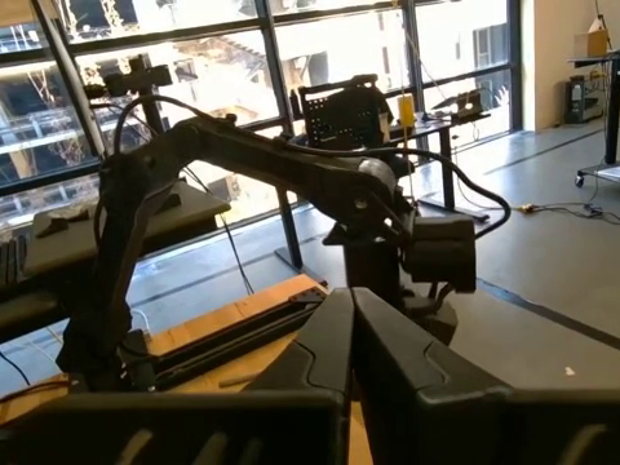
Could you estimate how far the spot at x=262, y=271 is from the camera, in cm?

Approximately 296.5 cm.

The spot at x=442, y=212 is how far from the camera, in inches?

Its depth is about 134.9 in.

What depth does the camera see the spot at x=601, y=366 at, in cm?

Looks like 163.5 cm.

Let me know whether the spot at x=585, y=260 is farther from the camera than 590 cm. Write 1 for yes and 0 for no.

0

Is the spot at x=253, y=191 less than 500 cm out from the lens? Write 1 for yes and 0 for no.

1

